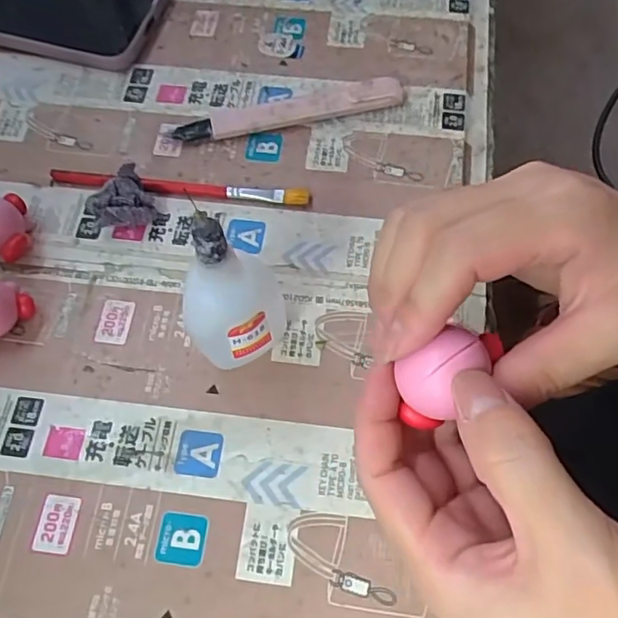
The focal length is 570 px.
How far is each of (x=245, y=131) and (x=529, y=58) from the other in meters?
1.30

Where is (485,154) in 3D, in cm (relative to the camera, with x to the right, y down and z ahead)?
(10.1, -8.9, 33.0)

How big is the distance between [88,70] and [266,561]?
311 mm

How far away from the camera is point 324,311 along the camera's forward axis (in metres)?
0.29

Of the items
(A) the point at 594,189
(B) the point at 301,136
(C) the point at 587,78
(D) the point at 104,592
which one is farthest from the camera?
(C) the point at 587,78

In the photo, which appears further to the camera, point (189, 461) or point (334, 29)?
point (334, 29)

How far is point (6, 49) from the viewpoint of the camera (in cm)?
37.2

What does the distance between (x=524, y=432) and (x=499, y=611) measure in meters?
0.05

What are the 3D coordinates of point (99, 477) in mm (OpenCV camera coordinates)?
(-94, 76, 258)

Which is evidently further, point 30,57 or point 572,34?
point 572,34

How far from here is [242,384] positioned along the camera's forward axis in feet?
0.89

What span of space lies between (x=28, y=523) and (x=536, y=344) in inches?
8.76

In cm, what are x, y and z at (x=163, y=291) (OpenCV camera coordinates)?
(-7.5, -0.9, 29.5)

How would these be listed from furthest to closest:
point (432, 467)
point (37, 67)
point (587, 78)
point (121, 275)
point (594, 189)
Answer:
1. point (587, 78)
2. point (37, 67)
3. point (121, 275)
4. point (432, 467)
5. point (594, 189)

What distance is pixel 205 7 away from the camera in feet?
1.27

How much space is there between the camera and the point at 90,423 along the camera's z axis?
268mm

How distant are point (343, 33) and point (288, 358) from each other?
0.22 metres

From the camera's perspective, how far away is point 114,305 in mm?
293

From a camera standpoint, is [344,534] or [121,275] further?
[121,275]

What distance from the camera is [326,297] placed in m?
0.29

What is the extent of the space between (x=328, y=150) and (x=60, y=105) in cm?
17.0

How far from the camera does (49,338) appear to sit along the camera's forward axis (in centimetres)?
28.7

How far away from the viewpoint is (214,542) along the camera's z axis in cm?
24.4
